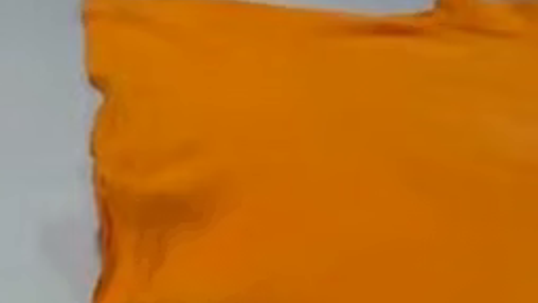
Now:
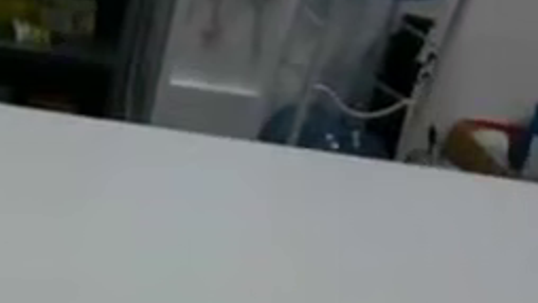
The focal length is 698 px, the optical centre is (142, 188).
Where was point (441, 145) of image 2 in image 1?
hidden
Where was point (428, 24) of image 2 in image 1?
out of view
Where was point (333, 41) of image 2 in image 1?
out of view
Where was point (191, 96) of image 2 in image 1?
hidden
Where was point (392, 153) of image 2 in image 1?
hidden
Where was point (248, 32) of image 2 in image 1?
out of view
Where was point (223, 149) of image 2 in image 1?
out of view
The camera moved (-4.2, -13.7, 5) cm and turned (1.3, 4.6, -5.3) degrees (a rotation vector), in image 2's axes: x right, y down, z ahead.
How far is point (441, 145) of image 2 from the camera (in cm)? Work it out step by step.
In image 1: hidden, so can't triangulate
Estimated depth ≈ 235.1 cm
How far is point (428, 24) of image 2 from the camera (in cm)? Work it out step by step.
In image 1: out of view, so can't triangulate
Estimated depth ≈ 194.3 cm
